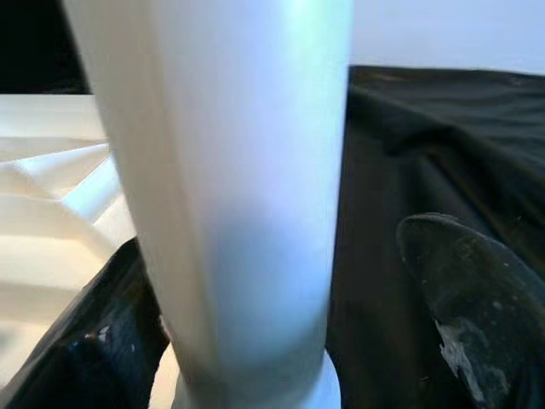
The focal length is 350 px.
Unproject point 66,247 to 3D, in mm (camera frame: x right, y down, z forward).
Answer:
(-126, 29, 209)

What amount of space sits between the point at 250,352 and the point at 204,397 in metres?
0.019

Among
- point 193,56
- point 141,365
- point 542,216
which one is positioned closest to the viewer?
point 193,56

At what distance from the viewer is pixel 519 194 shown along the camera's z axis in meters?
0.246

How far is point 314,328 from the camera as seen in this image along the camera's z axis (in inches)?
2.66

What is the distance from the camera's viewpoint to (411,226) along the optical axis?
9.3cm

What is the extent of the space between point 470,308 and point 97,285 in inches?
2.90

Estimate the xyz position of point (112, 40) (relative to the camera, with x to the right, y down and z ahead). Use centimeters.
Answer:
(-2.1, -2.1, 4.4)

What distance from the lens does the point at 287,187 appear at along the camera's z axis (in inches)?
2.06

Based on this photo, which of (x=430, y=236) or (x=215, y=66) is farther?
(x=430, y=236)

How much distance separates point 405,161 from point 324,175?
0.250 meters

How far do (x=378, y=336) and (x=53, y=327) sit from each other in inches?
5.07

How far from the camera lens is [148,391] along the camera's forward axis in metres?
0.069

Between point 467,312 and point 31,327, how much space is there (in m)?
0.175

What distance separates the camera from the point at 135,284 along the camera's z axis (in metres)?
0.066

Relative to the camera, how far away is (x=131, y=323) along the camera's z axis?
63 mm

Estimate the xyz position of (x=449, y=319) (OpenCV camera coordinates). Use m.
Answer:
(0.039, 0.026, 0.075)

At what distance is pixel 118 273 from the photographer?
6.7 centimetres

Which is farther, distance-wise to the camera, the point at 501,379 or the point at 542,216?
the point at 542,216

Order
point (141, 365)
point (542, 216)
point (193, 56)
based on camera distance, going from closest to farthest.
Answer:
point (193, 56)
point (141, 365)
point (542, 216)

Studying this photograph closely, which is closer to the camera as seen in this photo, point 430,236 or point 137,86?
point 137,86

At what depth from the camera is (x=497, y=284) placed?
0.207 ft
